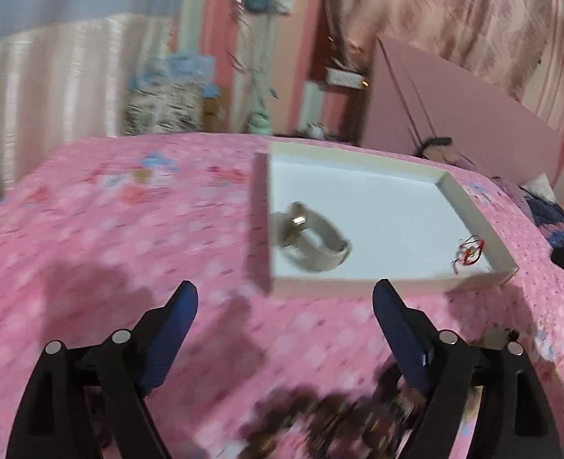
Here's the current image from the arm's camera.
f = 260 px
the spot at pixel (242, 327) distance to camera (inches): 7.7
farther from lens, the spot at pixel (162, 263) or the spot at pixel (352, 170): spot at pixel (352, 170)
farther object (the spot at pixel (386, 200) | the spot at pixel (253, 101)): spot at pixel (253, 101)
the spot at pixel (139, 284) vs the spot at pixel (448, 44) nearer: spot at pixel (139, 284)
